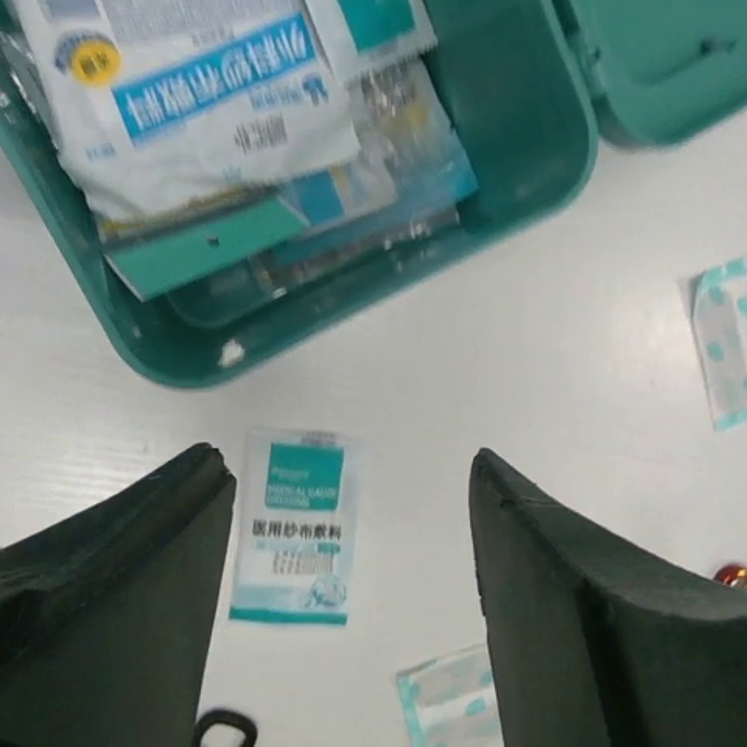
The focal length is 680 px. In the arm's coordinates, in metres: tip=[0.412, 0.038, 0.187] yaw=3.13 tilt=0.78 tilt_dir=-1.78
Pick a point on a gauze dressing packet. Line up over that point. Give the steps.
Gauze dressing packet: pixel (298, 501)
Spot straight below the gripper: (289, 369)
Error right in the image: about 0.003 m
Error up in the image: about -0.065 m
Image right, in the arm's axes = (cos(yaw), sin(yaw)) = (cos(3.13), sin(3.13)) = (-1.000, 0.012)
Image up, in the arm's axes = (-sin(yaw), cos(yaw)) = (-0.012, -1.000)
Move = error right * image right + error up * image up = 0.003 * (-1.000, 0.012) + (-0.065) * (-0.012, -1.000) = (-0.002, 0.065) m
New position = tip + move = (0.412, 0.038) + (-0.002, 0.065) = (0.410, 0.103) m
Distance to move = sqrt((-0.002)^2 + 0.065^2) = 0.065 m
Lined up to begin with (within 0.02 m)? 0.065 >= 0.02, so no
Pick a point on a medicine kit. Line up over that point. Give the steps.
Medicine kit: pixel (559, 73)
Spot straight below the gripper: (289, 369)
Error right in the image: about 0.074 m
Error up in the image: about 0.103 m
Image right, in the arm's axes = (cos(yaw), sin(yaw)) = (cos(3.13), sin(3.13)) = (-1.000, 0.012)
Image up, in the arm's axes = (-sin(yaw), cos(yaw)) = (-0.012, -1.000)
Move = error right * image right + error up * image up = 0.074 * (-1.000, 0.012) + 0.103 * (-0.012, -1.000) = (-0.075, -0.102) m
New position = tip + move = (0.412, 0.038) + (-0.075, -0.102) = (0.337, -0.064) m
Distance to move = sqrt((-0.075)^2 + (-0.102)^2) = 0.127 m
Lined up to begin with (within 0.02 m)? 0.127 >= 0.02, so no
